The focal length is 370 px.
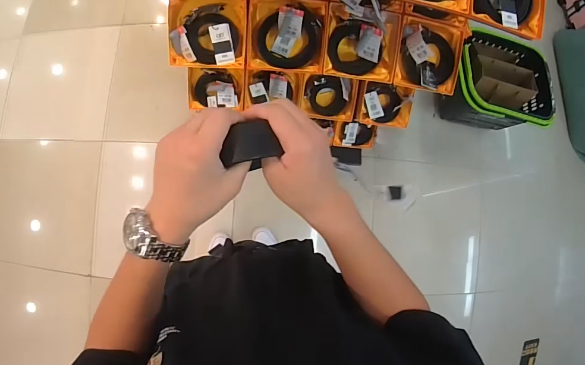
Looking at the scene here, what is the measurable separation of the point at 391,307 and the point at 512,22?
0.440m

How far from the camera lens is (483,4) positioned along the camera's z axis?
17.29 inches

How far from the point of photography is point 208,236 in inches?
59.38

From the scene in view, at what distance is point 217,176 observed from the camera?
31.3cm

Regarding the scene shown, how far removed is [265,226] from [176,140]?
1198 millimetres

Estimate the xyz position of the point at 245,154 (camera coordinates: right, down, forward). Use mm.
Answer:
(-42, -26, 332)

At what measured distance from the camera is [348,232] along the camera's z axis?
0.374 metres

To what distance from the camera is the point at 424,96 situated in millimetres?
1648

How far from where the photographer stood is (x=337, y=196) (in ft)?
1.199

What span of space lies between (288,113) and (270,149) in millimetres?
38

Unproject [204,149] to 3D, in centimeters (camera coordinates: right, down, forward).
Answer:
(-7.2, -2.7, 29.6)

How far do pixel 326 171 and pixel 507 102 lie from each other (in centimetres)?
145.9

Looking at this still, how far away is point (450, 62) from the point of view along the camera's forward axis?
713 millimetres

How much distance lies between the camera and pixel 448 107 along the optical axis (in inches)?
62.55

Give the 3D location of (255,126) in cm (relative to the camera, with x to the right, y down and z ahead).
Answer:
(-3.3, -5.2, 33.6)

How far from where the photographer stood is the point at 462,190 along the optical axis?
5.566 feet

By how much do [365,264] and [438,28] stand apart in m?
0.555
